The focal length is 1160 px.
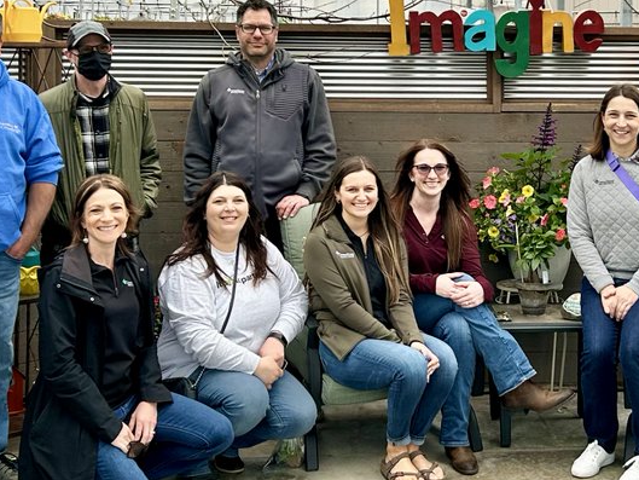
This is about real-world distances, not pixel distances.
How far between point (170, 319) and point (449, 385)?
99cm

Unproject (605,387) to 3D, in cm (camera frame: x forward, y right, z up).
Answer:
(407, 101, -53)

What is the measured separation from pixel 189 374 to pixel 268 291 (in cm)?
38

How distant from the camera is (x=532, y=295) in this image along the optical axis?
181 inches

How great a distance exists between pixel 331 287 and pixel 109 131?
1.12 m

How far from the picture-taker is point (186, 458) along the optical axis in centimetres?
382

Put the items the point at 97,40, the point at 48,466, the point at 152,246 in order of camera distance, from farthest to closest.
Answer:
the point at 152,246 → the point at 97,40 → the point at 48,466

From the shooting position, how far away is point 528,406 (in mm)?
4396

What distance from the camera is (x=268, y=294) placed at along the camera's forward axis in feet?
13.2

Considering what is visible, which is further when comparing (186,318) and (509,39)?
(509,39)

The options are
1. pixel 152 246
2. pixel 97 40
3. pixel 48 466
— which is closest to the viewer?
pixel 48 466

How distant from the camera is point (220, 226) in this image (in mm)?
3938

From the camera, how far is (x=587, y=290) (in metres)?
4.25

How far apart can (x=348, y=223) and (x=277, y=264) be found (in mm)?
288

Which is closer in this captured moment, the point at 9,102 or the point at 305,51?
the point at 9,102

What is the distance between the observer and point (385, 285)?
4125mm

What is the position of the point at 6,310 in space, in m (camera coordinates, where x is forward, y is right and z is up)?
(4.09, -1.04, -0.23)

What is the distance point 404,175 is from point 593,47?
1.41 meters

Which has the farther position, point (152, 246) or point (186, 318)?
point (152, 246)

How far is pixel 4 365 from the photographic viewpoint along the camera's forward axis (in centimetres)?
415

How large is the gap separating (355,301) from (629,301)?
968 millimetres

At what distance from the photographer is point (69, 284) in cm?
357

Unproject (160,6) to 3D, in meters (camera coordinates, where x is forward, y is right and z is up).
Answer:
(15.34, -2.05, 3.03)
